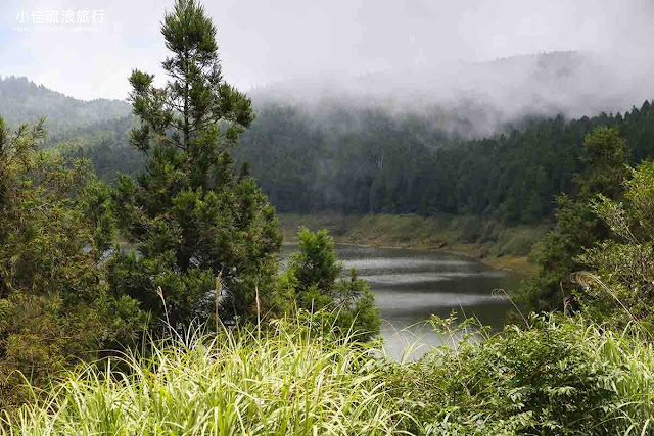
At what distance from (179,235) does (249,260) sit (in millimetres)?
1919

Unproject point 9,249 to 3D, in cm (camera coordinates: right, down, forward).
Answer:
(-541, 54, 934)

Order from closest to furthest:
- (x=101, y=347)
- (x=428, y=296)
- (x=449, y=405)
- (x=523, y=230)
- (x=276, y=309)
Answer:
(x=449, y=405), (x=101, y=347), (x=276, y=309), (x=428, y=296), (x=523, y=230)

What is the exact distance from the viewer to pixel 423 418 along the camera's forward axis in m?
3.57

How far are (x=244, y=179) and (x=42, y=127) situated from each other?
5.03 m

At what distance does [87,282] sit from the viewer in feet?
39.2

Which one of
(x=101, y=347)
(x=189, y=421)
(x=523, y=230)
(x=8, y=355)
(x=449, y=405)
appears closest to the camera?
(x=189, y=421)

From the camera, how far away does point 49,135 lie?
1001cm

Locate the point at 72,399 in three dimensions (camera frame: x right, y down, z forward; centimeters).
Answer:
(-161, 115, 345)

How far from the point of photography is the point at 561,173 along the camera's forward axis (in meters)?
79.4

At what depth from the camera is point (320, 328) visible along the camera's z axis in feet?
14.8

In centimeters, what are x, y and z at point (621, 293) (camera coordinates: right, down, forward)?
(582, 149, 1081)

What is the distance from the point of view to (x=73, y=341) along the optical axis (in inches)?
424

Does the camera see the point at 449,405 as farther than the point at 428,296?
No

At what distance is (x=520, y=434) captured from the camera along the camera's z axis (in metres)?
3.36

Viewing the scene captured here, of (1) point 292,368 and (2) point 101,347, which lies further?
(2) point 101,347

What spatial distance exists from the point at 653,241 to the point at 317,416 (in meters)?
10.8

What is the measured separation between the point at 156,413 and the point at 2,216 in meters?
8.06

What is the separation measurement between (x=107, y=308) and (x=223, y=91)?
5.99 meters

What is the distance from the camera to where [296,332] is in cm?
448

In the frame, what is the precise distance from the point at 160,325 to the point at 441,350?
31.6 feet

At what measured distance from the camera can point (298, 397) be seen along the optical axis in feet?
9.85

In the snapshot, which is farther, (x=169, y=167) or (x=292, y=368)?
(x=169, y=167)
